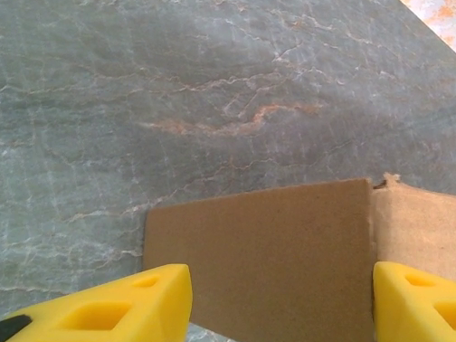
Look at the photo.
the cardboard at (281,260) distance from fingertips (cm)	2
